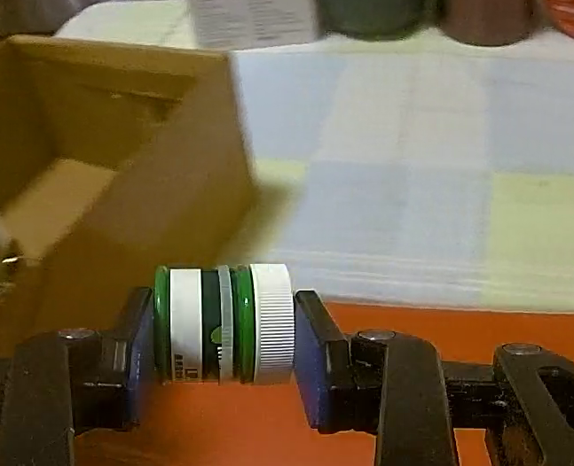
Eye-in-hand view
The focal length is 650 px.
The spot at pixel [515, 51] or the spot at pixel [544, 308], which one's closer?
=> spot at pixel [544, 308]
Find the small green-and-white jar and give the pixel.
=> [224, 325]
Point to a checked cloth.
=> [537, 173]
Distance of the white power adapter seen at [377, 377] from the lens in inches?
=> Not visible.
